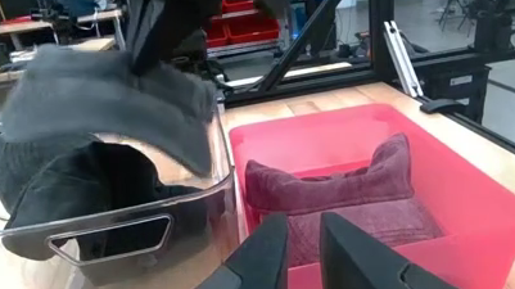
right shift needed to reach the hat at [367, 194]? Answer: Yes
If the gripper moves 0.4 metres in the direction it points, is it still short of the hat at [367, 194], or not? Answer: No
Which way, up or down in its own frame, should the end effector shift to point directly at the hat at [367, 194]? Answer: Down
